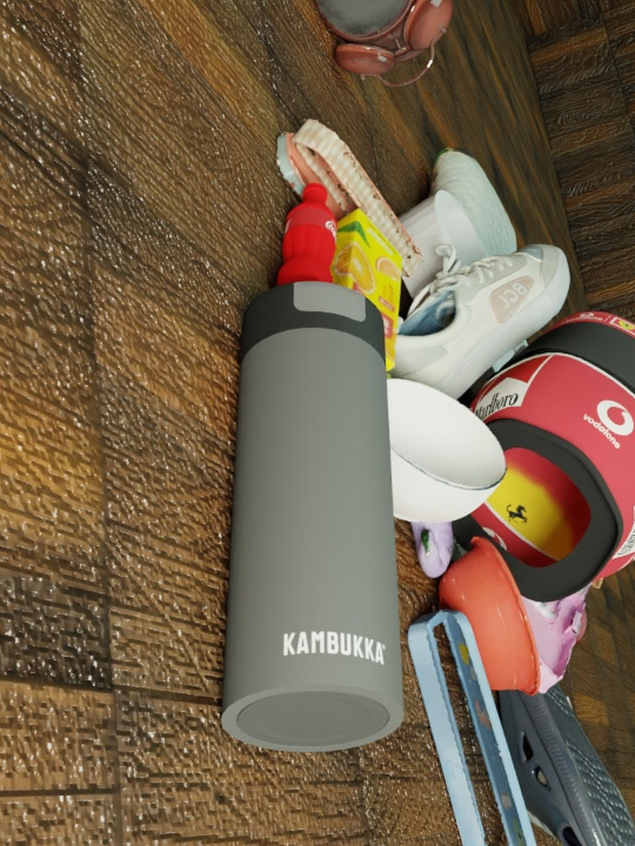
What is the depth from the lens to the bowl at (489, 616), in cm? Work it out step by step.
Edge pixels: (457, 559), (537, 692)
Real span across the line of sight ≈ 12.2 cm
Span in the image = √((537 − 457)² + (692 − 559)²) = 155 px
Focal length ≈ 1080 px
Distance = focal length × real span / span in the image = 1080 × 12.2 / 155 = 85.0 cm
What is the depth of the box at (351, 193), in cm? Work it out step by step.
Edge pixels: (293, 133), (406, 276)
Real span across the line of sight ≈ 14.3 cm
Span in the image = √((406 − 293)² + (276 − 133)²) = 182 px
Distance = focal length × real span / span in the image = 1080 × 14.3 / 182 = 84.9 cm
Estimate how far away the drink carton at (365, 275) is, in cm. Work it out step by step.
Edge pixels: (359, 208), (388, 371)
Real span across the line of sight ≈ 12.0 cm
Span in the image = √((388 − 359)² + (371 − 208)²) = 166 px
Distance = focal length × real span / span in the image = 1080 × 12.0 / 166 = 78.1 cm
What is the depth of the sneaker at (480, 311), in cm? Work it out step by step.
Edge pixels: (398, 378), (556, 246)
Real span across the line of sight ≈ 17.7 cm
Span in the image = √((556 − 398)² + (378 − 246)²) = 206 px
Distance = focal length × real span / span in the image = 1080 × 17.7 / 206 = 92.8 cm
